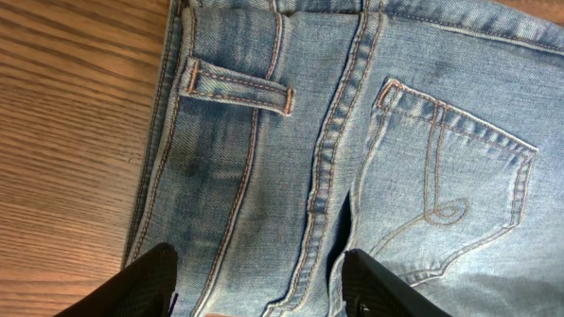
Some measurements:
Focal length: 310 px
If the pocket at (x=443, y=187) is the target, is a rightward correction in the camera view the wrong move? no
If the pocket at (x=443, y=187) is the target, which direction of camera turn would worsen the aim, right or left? left
